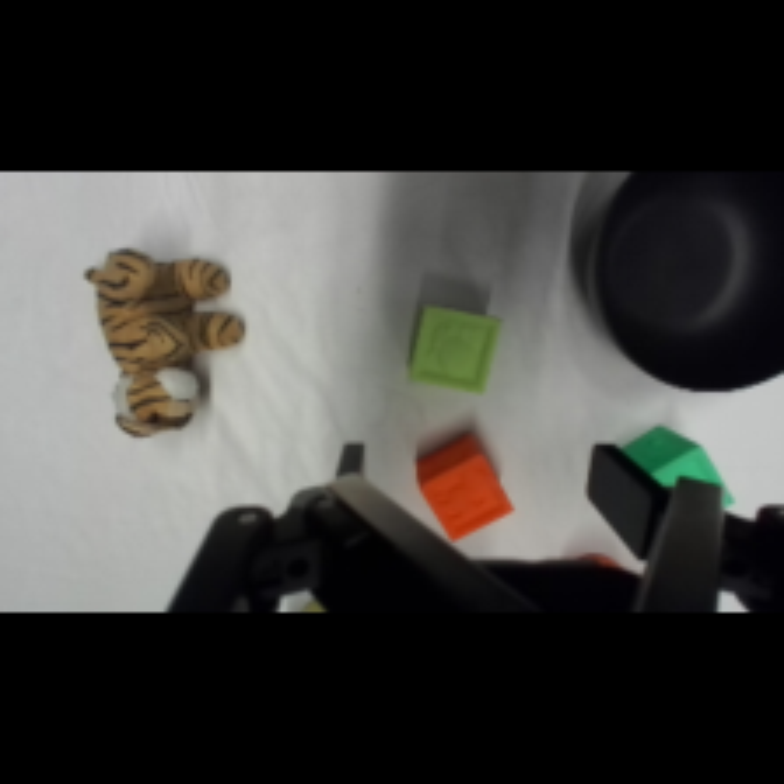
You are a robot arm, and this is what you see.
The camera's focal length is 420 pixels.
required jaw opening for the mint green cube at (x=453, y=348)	0.052 m.
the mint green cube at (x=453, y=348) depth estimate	0.302 m.
